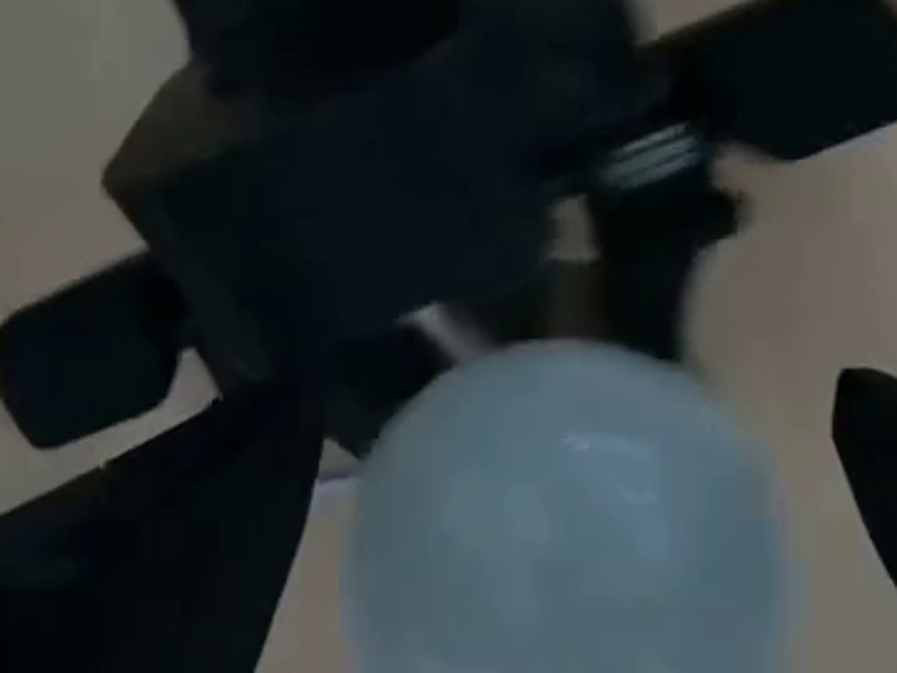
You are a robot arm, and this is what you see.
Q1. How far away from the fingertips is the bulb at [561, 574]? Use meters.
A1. Around 0.025 m to the bulb at [561, 574].

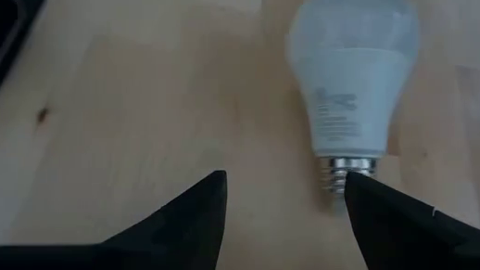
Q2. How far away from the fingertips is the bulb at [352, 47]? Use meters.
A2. Around 0.056 m to the bulb at [352, 47].

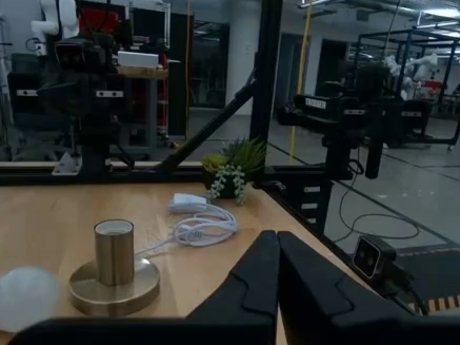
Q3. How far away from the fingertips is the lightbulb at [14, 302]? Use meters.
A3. Around 0.306 m to the lightbulb at [14, 302].

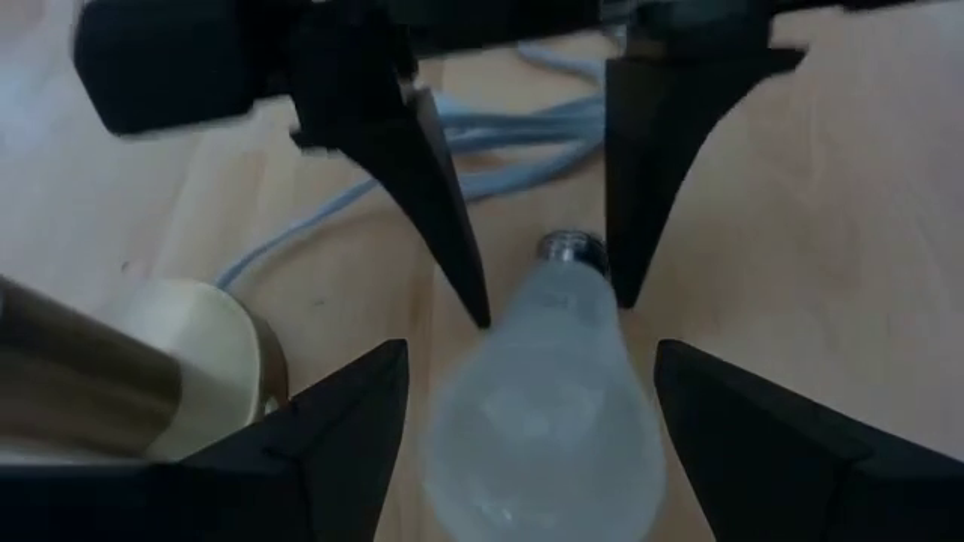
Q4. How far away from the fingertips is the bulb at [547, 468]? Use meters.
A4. Around 0.026 m to the bulb at [547, 468].

